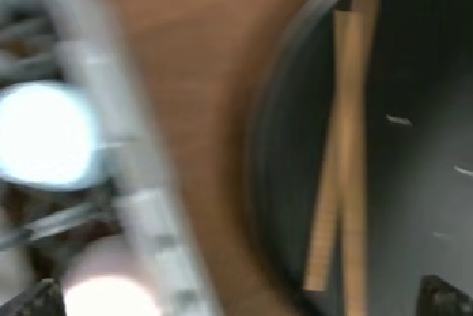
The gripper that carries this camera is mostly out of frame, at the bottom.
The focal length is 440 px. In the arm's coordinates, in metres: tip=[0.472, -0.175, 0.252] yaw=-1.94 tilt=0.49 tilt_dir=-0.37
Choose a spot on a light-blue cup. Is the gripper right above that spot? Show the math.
Light-blue cup: at (40, 134)
Where the gripper would land: (241, 200)
Error right in the image ≈ -0.114 m
Error up in the image ≈ 0.046 m
Image right, in the arm's axes = (cos(yaw), sin(yaw)) = (cos(-1.94), sin(-1.94)) = (-0.361, -0.933)
Image up, in the arm's axes = (-sin(yaw), cos(yaw)) = (0.933, -0.361)
Move = error right * image right + error up * image up = -0.114 * (-0.361, -0.933) + 0.046 * (0.933, -0.361) = (0.084, 0.090) m
Goal = tip + move = (0.472, -0.175) + (0.084, 0.090) = (0.556, -0.085) m
Length of the move = sqrt(0.084^2 + 0.090^2) = 0.123 m
Lined up (within 0.02 m)? 0.123 >= 0.02, so no
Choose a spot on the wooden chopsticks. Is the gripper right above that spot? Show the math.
Wooden chopsticks: at (341, 172)
Where the gripper would land: (241, 200)
Error right in the image ≈ 0.079 m
Error up in the image ≈ 0.023 m
Image right, in the arm's axes = (cos(yaw), sin(yaw)) = (cos(-1.94), sin(-1.94)) = (-0.361, -0.933)
Image up, in the arm's axes = (-sin(yaw), cos(yaw)) = (0.933, -0.361)
Move = error right * image right + error up * image up = 0.079 * (-0.361, -0.933) + 0.023 * (0.933, -0.361) = (-0.007, -0.082) m
Goal = tip + move = (0.472, -0.175) + (-0.007, -0.082) = (0.465, -0.257) m
Length of the move = sqrt((-0.007)^2 + (-0.082)^2) = 0.082 m
Lined up (within 0.02 m)? 0.082 >= 0.02, so no
